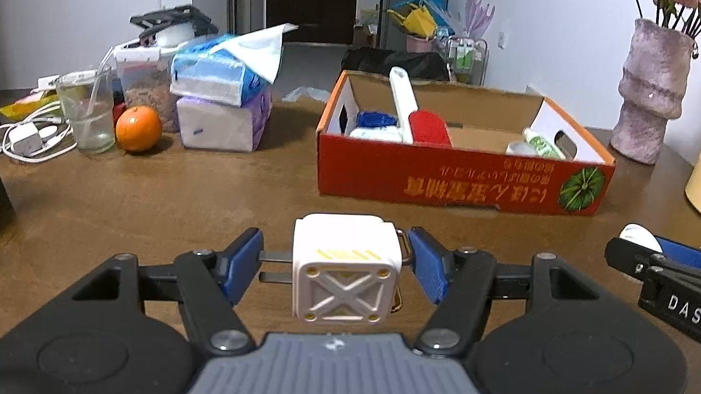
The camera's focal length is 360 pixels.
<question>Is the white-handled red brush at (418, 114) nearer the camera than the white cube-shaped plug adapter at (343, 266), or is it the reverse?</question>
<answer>white cube-shaped plug adapter</answer>
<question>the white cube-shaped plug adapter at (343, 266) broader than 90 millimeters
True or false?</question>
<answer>False.</answer>
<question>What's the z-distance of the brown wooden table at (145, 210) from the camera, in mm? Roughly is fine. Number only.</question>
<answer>322</answer>
